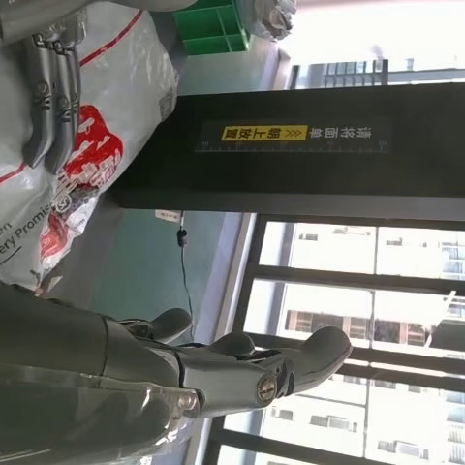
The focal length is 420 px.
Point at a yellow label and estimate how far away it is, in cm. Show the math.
Position in the image: (258, 134)
Endpoints: (223, 132), (307, 132)
Size in the image = 307 - 223 = 84 px
True size: about 9.3 cm
Distance from the camera = focal length * true size / size in the image = 420 * 9.3 / 84 = 46.5 cm
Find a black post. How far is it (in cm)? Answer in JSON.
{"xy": [373, 145], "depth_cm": 40.0}
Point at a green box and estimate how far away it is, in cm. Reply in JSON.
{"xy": [213, 23], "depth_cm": 58.0}
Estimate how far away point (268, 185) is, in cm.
41.2
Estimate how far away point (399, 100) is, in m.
0.418
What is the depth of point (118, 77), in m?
0.373
